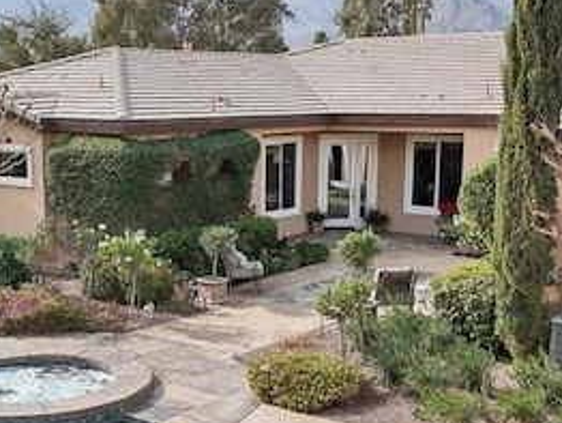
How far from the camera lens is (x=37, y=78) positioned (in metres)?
23.9

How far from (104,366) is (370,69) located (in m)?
17.8

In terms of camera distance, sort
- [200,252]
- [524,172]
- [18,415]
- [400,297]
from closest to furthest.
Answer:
[18,415] < [524,172] < [400,297] < [200,252]

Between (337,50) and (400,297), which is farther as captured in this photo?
(337,50)

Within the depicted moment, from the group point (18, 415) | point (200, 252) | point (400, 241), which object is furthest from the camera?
point (400, 241)

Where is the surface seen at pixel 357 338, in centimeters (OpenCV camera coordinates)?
(116, 198, 1378)

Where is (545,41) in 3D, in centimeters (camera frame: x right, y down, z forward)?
(380, -244, 1331)

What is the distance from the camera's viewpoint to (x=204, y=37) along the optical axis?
52.8 m

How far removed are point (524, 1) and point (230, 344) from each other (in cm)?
709

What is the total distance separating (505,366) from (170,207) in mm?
9189

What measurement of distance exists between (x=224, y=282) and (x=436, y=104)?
379 inches

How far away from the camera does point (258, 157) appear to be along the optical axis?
22.8 m

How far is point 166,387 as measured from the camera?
41.4 ft

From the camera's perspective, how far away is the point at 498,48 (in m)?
27.8

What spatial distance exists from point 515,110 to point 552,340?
344 cm

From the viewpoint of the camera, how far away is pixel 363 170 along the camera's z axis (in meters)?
26.4

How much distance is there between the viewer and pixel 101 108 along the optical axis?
2082cm

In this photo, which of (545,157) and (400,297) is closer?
(545,157)

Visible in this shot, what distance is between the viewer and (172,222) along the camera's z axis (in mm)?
20492

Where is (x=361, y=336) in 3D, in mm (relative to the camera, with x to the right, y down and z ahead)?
(1226, 1940, 13754)

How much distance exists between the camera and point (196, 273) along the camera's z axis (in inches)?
771

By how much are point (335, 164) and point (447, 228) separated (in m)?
4.05

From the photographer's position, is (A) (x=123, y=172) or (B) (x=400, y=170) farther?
(B) (x=400, y=170)
